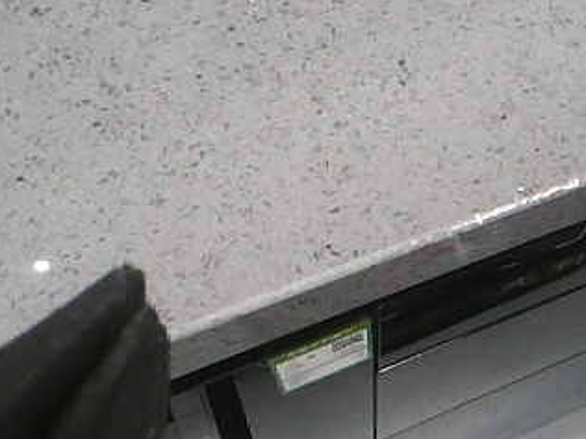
Between the spot at <41, 332> and the spot at <310, 49>, which is nearer the lens? Reply in plain English.
Comparing how far the spot at <310, 49> and the spot at <41, 332> are from the camera, the nearer is the spot at <41, 332>.

Quick sanity check: the spot at <490, 239> more than 22 cm out from the camera?
Yes.

What depth would a depth sensor at the camera report for the spot at <171, 87>? Measure in centimeters. Reply in plain English.
From the lens, the spot at <171, 87> is about 31.1 cm away.

How far away from the viewer does the spot at <547, 34> sit? Measure in centimeters. Reply in plain English.
In camera coordinates, the spot at <547, 34> has a depth of 30.7 cm.

